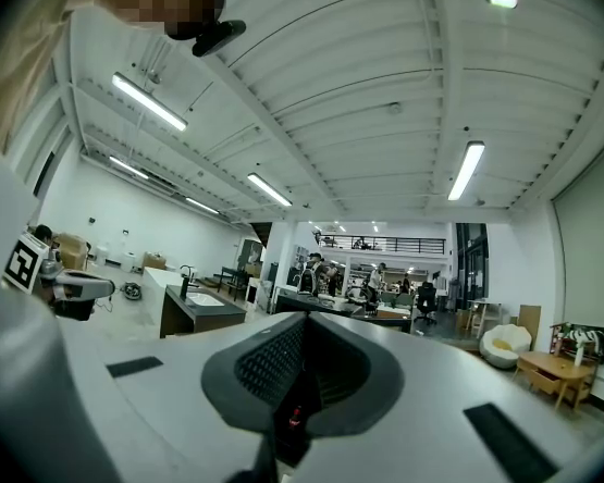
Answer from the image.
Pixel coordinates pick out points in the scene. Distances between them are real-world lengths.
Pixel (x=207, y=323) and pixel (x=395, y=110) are 255 cm apart.
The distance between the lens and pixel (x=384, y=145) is 170 cm.
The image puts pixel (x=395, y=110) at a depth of 121 cm.
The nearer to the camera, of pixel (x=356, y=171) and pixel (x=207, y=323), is pixel (x=207, y=323).
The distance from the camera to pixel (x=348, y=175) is 248 cm.
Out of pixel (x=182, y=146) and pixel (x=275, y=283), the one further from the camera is pixel (x=275, y=283).
